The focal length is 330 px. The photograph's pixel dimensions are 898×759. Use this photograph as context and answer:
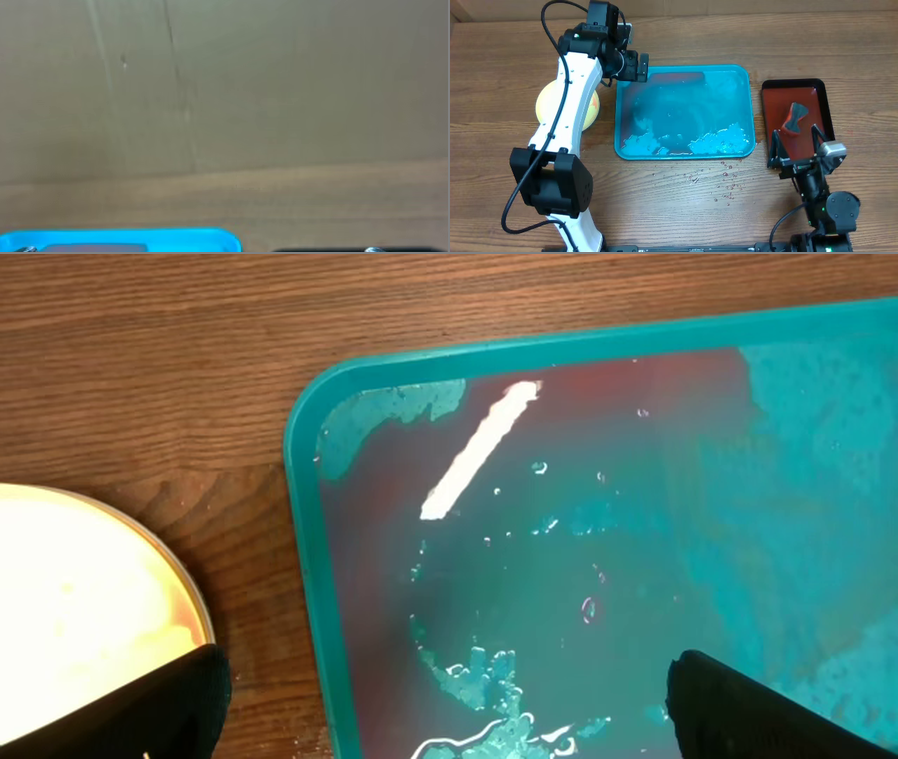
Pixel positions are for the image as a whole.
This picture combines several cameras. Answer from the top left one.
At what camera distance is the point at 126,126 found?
65.0cm

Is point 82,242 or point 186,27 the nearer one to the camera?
point 82,242

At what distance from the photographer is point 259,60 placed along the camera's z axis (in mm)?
577

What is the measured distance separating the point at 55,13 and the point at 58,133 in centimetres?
24.3

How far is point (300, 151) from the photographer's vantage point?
0.621 m

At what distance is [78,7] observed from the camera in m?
0.583

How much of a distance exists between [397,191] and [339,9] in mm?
293

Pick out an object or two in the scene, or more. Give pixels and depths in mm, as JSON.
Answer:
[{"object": "cardboard wall", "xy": [202, 63], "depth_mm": 590}]

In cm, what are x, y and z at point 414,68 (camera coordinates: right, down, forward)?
(30.0, -9.0, 55.2)

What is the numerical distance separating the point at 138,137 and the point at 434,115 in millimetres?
526

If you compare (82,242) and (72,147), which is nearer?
(82,242)

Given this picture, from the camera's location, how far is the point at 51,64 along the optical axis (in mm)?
626

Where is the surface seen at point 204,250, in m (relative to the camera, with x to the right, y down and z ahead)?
(-0.026, 0.167, 0.435)

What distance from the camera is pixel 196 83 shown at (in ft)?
1.981

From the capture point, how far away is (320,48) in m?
0.559

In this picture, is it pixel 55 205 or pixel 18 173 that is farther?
pixel 18 173

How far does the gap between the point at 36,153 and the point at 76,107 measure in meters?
0.163

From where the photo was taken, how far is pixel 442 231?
1.374 ft
